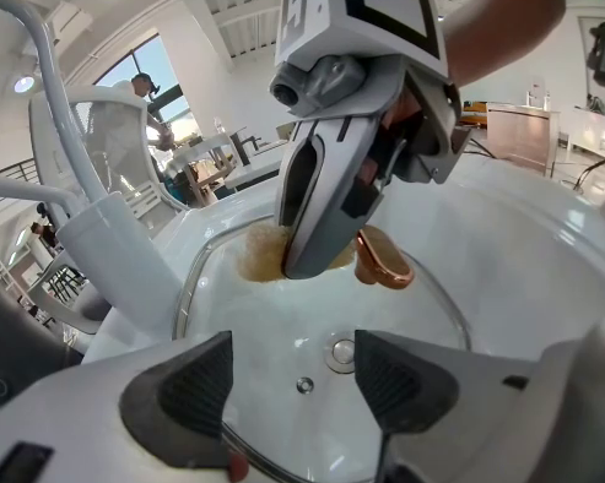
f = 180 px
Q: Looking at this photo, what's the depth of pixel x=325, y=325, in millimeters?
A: 266 millimeters
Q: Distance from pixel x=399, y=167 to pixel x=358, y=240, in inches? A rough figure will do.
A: 3 inches
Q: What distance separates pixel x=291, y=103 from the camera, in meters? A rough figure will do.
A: 0.11 meters
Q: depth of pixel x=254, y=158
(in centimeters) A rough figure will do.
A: 108 centimeters
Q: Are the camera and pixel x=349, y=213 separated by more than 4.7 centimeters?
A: yes
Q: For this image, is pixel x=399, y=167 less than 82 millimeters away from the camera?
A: no
